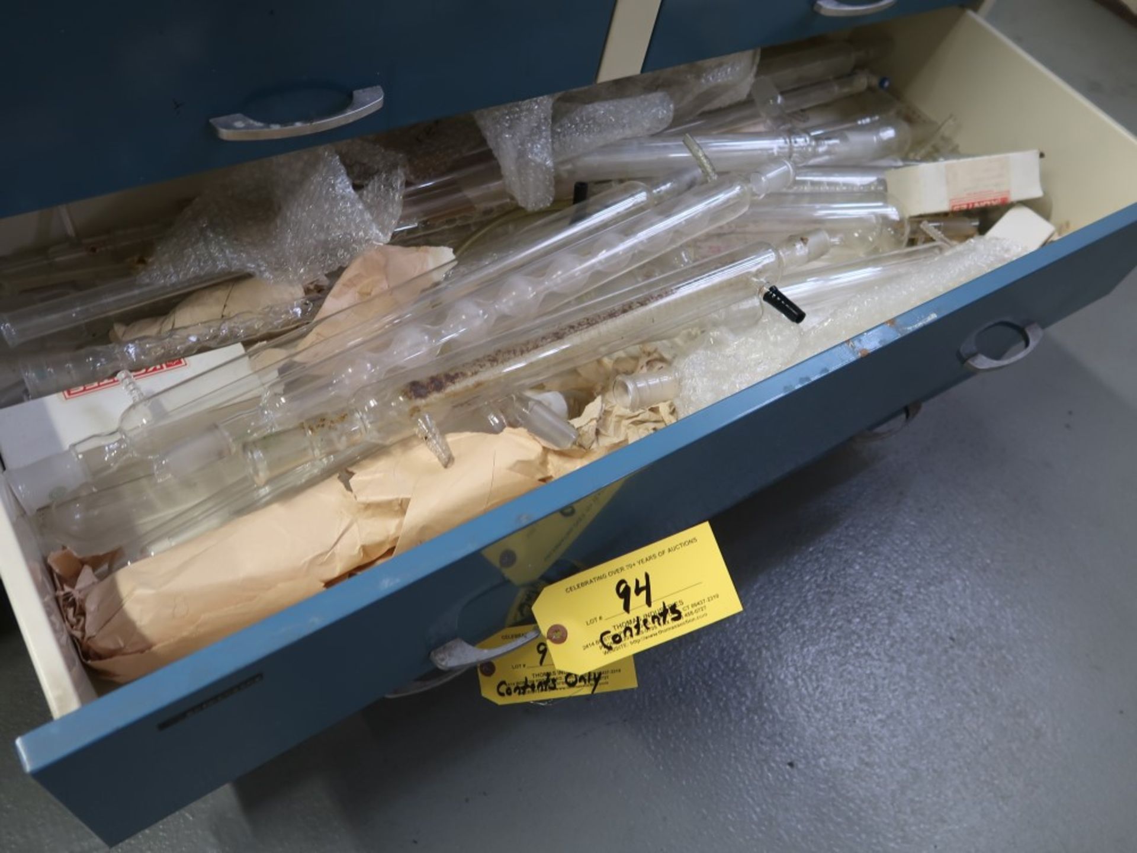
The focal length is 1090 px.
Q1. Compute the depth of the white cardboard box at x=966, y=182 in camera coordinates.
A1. 37.7 in

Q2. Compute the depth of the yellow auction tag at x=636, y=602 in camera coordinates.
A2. 28.4 in

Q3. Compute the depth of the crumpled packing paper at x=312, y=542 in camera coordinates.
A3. 26.3 in

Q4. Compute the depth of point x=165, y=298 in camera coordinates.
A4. 32.3 in

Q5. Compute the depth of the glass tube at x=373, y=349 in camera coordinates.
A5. 30.2 in

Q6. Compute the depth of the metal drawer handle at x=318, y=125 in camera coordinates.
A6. 27.5 in

